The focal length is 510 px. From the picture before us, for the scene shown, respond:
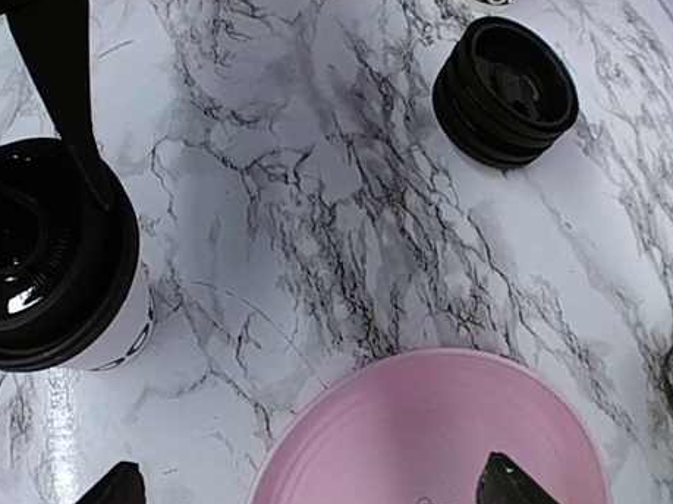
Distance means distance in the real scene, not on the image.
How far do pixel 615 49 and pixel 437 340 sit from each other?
349 mm

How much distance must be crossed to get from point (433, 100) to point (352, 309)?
0.492ft

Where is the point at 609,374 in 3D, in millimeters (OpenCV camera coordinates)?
(177, 80, 290)

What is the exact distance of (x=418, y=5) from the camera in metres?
0.385

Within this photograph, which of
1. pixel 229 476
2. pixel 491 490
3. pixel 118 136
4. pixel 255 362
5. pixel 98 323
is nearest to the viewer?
pixel 491 490

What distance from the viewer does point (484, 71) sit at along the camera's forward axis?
12.10 inches

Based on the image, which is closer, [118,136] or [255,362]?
[255,362]

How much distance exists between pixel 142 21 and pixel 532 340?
356mm

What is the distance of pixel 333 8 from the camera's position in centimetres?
36.9

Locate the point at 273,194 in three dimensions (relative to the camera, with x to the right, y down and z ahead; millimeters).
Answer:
(-38, -35, 301)

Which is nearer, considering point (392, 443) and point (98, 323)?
point (98, 323)

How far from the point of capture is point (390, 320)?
28.2 centimetres

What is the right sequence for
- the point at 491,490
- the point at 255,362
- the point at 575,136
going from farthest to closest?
1. the point at 575,136
2. the point at 255,362
3. the point at 491,490

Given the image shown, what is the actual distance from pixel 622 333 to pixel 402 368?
167 mm

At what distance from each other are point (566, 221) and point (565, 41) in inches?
7.51

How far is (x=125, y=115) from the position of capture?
1.004 ft

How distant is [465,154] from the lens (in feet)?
1.050

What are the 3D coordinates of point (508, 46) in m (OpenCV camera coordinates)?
(0.118, -0.139, 0.312)

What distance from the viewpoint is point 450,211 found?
0.314 m

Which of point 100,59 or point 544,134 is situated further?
point 100,59

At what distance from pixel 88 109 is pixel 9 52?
11.31 inches

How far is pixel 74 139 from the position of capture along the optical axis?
0.422 feet

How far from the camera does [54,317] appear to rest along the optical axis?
14.1 centimetres
